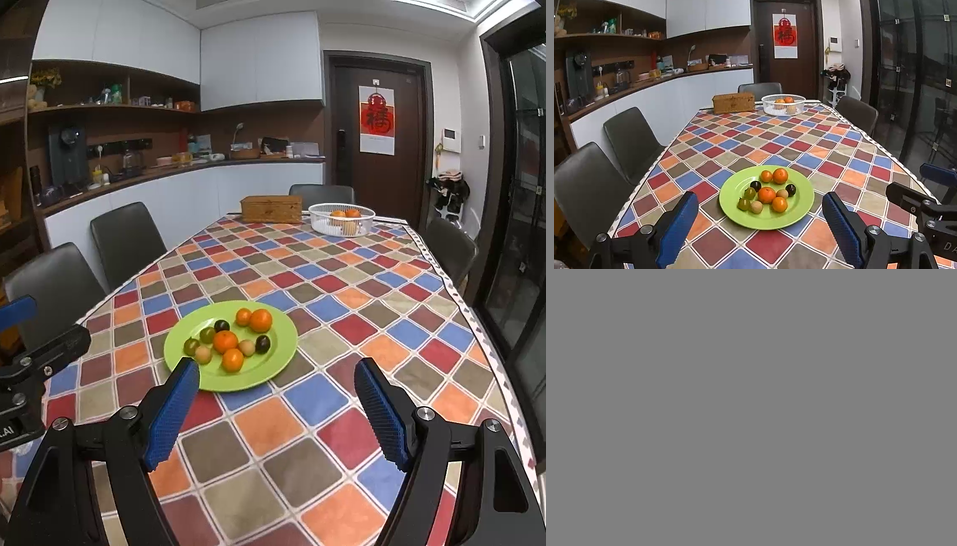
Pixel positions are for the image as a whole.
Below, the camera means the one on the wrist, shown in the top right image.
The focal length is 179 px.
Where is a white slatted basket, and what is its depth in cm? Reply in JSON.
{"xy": [783, 112], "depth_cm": 94.2}
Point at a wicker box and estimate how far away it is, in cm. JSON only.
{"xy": [733, 103], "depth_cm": 104.6}
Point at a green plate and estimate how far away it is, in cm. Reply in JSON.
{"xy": [791, 218], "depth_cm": 33.5}
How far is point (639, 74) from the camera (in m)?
1.45
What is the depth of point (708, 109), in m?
1.22
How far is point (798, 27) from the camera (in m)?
2.09
